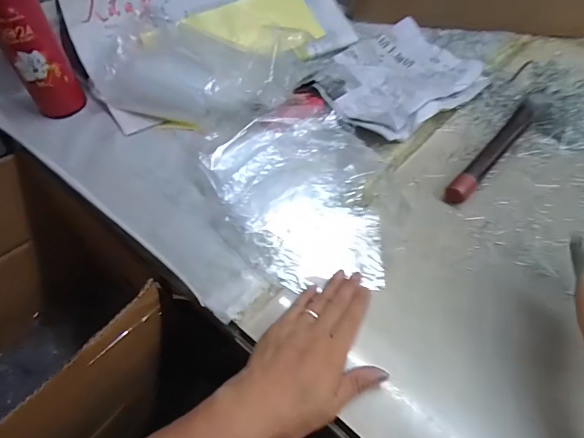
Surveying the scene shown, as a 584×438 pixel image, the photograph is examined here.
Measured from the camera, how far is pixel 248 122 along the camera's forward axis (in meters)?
0.508

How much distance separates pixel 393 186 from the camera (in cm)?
48.0

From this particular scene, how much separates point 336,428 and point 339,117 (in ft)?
1.274

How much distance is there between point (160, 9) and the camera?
633 millimetres

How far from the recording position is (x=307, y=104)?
560 mm

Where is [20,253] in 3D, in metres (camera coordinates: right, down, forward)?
(-0.456, 0.057, 0.641)

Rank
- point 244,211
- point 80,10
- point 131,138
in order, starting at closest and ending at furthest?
point 244,211 < point 131,138 < point 80,10

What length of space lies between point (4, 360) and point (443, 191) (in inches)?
31.09

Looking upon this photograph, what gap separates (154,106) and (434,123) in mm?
401

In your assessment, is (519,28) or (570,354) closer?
(570,354)

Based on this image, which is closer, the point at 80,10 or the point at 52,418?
the point at 52,418

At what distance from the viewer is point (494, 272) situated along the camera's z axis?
15.98 inches

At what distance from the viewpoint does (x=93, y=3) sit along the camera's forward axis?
0.599m

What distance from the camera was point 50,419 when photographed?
364 mm

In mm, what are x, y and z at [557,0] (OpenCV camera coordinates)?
(472, -389, 679)

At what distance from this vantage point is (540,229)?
443 millimetres

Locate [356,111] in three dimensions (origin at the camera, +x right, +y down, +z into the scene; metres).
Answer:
(0.093, -0.155, 0.549)

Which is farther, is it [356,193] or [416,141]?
[416,141]

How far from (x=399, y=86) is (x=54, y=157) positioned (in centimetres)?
50.2

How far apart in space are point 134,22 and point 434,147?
51.0 cm

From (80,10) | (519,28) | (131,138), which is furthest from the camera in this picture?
(519,28)

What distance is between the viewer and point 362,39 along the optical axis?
0.665 meters

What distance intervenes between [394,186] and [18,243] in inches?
23.81
